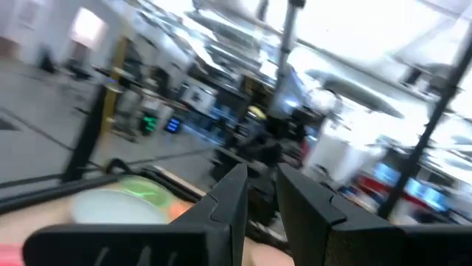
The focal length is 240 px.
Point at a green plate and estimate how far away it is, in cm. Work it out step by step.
Position in the image: (138, 185)
Edge pixels: (123, 179), (170, 201)
Apparent size = sqrt((170 - 123)^2 + (201 - 179)^2) = 52 px
Physical size: about 14.8 cm
Distance = focal length * physical size / apparent size = 240 * 14.8 / 52 = 68.3 cm
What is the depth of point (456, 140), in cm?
393.4
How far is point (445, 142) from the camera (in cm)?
393.6
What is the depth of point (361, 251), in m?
0.04
